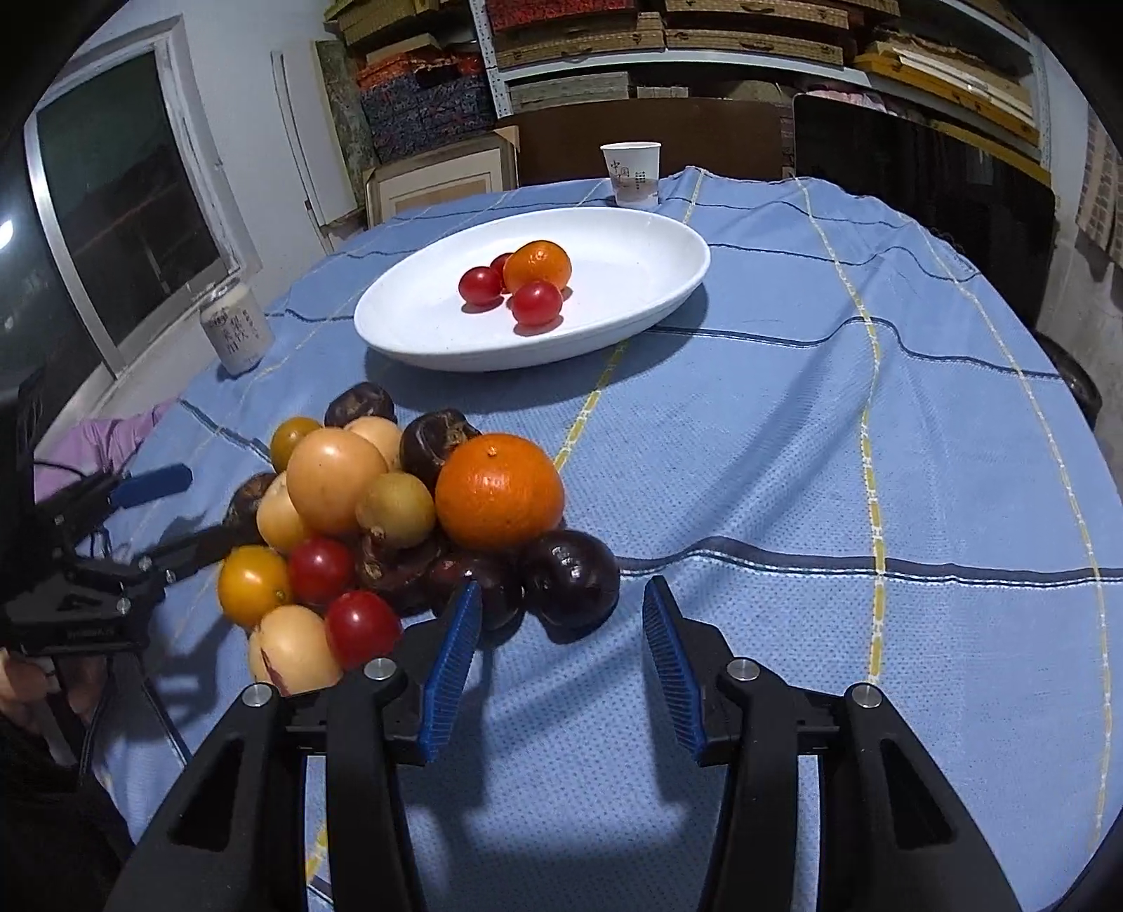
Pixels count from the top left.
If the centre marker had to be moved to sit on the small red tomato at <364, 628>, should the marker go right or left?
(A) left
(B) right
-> A
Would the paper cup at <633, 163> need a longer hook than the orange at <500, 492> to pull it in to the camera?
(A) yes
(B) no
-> A
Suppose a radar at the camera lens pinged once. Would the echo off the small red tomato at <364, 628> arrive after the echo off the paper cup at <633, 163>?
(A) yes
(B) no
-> B
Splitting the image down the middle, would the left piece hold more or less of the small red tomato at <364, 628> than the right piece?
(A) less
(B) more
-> B
